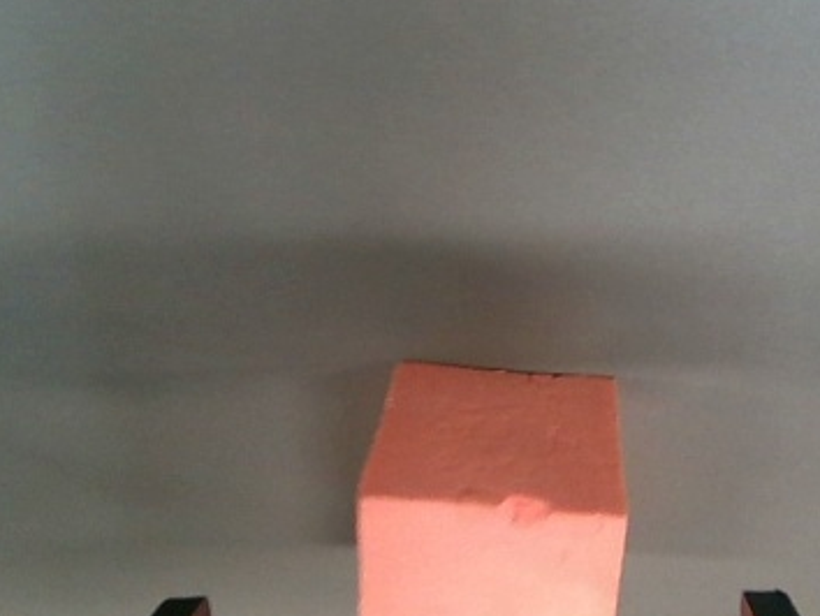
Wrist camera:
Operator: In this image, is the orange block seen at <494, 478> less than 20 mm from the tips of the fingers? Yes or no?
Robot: No
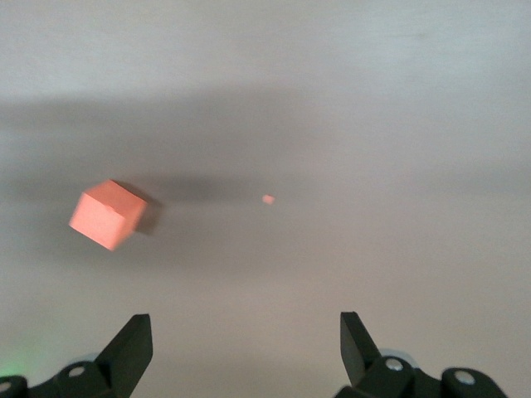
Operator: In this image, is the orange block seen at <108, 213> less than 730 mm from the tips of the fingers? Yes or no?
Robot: Yes
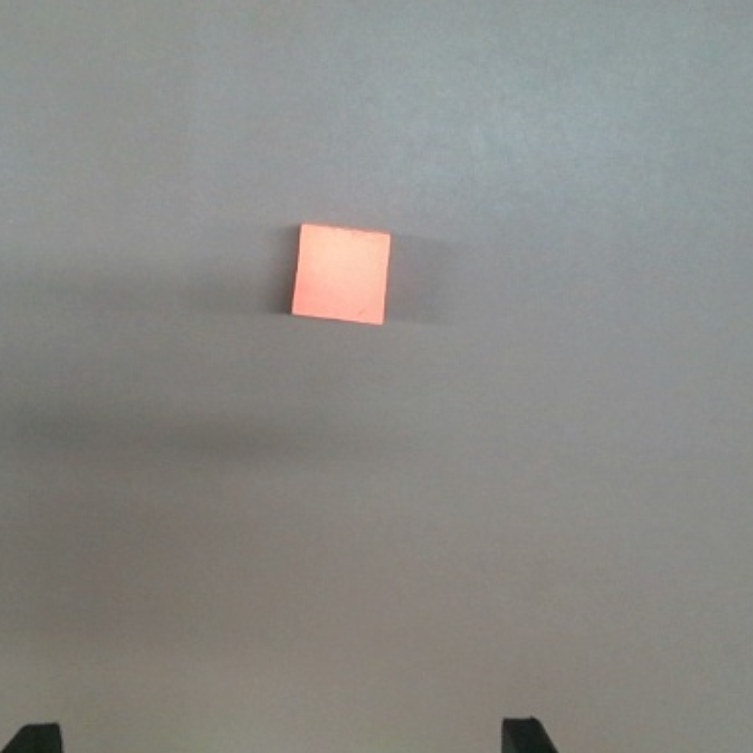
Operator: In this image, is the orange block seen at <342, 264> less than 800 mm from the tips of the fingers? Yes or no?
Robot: Yes
